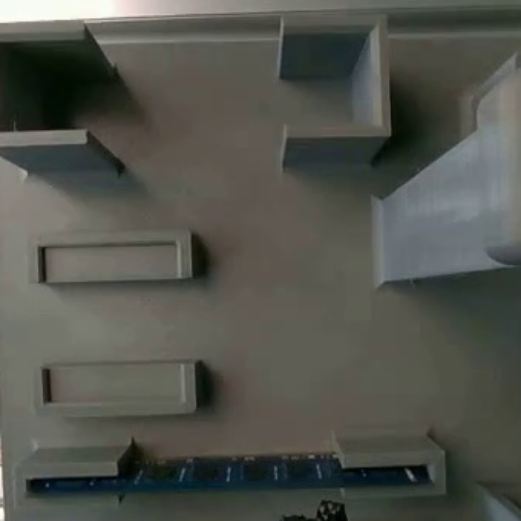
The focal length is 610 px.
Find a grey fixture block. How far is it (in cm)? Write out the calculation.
Pixel: (43, 69)
Edges: (47, 24), (50, 171)
Size in pixels = sqrt((50 - 47)**2 + (171 - 24)**2) = 147 px
Real size ~ 4.7 cm
Distance from the camera = focal length * real size / size in pixels = 610 * 4.7 / 147 = 19.5 cm
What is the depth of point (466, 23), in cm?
23.0
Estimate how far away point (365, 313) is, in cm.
22.5
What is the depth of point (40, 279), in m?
0.21
